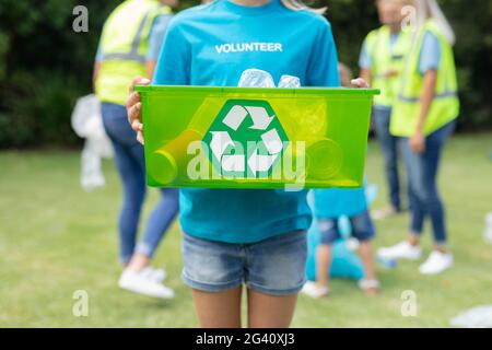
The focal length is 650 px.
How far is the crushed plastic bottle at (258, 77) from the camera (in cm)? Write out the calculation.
Edges: (237, 85), (275, 85)
True size ≈ 10.0 cm
Apparent size = 275 − 237 = 38 px
Depth = focal length × true size / apparent size = 650 × 10.0 / 38 = 171.1 cm
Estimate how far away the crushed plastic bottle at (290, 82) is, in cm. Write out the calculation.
Edges: (278, 83), (300, 84)
True size ≈ 6.1 cm
Apparent size = √((300 − 278)² + (84 − 83)²) = 22 px
Depth = focal length × true size / apparent size = 650 × 6.1 / 22 = 180.2 cm
